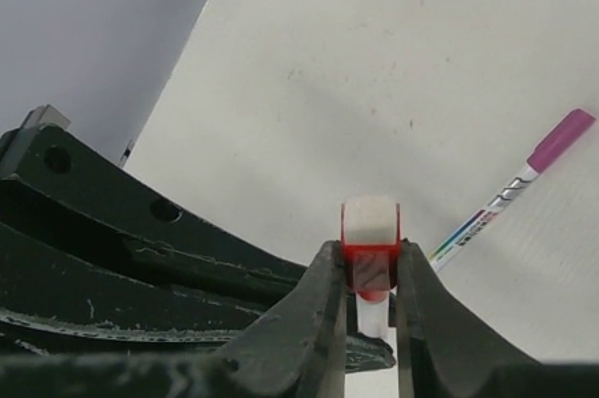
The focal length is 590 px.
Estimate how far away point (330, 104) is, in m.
0.439
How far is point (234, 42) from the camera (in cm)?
52.5
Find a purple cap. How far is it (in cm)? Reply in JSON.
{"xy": [576, 123], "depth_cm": 31.7}
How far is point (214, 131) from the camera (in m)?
0.515
